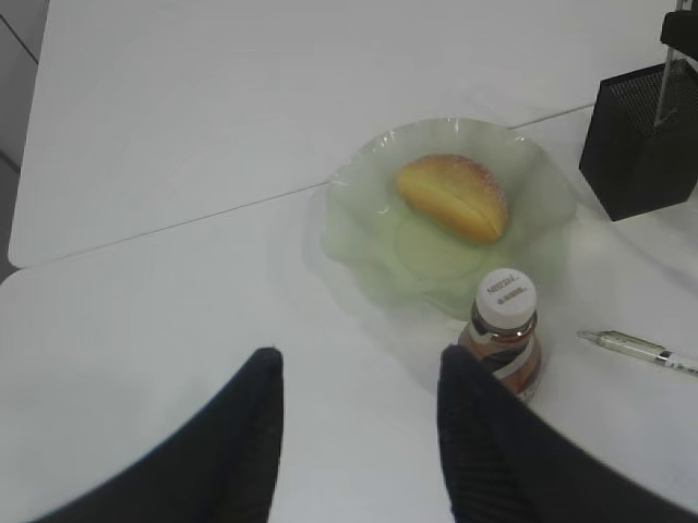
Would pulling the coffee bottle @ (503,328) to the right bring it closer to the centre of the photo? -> no
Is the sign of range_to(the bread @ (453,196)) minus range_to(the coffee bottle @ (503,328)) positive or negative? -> positive
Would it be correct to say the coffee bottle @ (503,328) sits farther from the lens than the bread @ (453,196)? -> no
